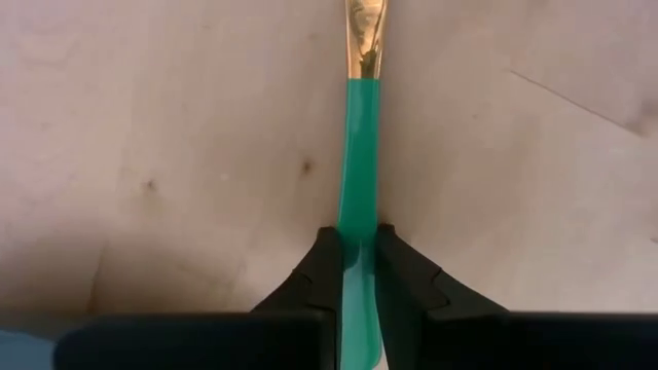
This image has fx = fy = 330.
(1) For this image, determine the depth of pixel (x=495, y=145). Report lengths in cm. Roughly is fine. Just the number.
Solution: 9
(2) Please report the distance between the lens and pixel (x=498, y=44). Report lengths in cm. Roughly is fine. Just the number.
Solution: 8
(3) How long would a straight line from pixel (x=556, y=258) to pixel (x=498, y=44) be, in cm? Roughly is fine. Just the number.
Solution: 7
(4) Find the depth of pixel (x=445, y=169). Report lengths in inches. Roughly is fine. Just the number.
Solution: 4
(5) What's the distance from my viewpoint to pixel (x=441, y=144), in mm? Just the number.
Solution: 91
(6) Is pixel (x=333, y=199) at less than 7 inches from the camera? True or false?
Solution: True.
